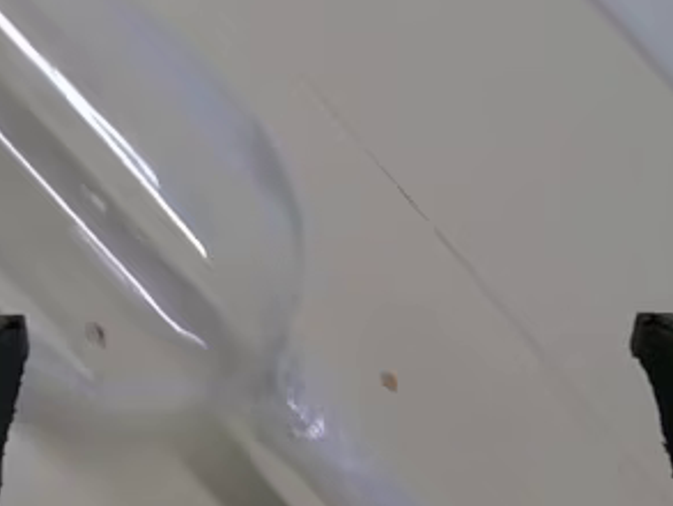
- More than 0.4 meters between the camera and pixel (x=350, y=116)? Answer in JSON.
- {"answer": false}
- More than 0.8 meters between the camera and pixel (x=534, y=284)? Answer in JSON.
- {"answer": false}
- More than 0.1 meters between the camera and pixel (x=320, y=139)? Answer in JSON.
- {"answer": true}
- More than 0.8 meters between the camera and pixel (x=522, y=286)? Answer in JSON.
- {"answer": false}
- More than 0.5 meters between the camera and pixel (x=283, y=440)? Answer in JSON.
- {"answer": false}
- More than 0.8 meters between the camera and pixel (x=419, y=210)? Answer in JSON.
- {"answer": false}
